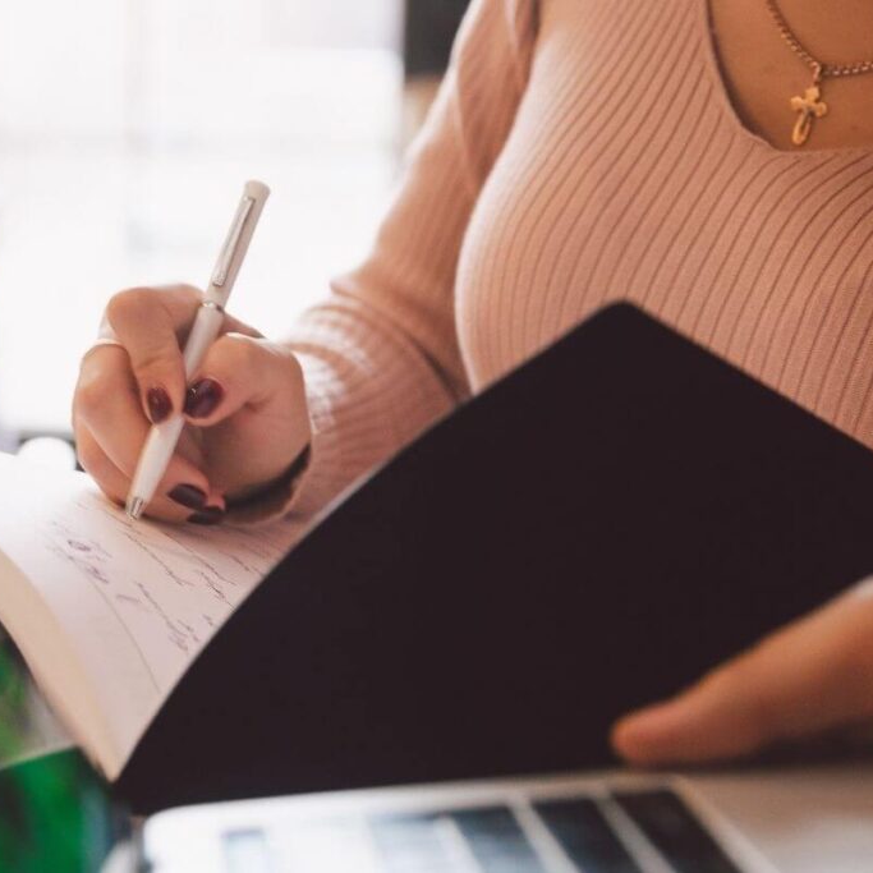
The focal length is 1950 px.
Ranking the pen clip at (231,242) and the surface at (524,646) by depth, the farther comes out as the pen clip at (231,242).
The vector from the surface at (35,702) to the pen clip at (231,242) has a length of 9 inches.
Behind the surface at (35,702), at a greater camera distance, sits the surface at (841,84), by 13 inches.
The real-world distance between the surface at (754,414) and the white pen at (198,345) is approximately 10 inches.
The actual distance between the surface at (841,84) and the surface at (524,646) is close to 19 inches.
Out of the white pen at (198,345) and the surface at (754,414), the one further from the camera is the white pen at (198,345).
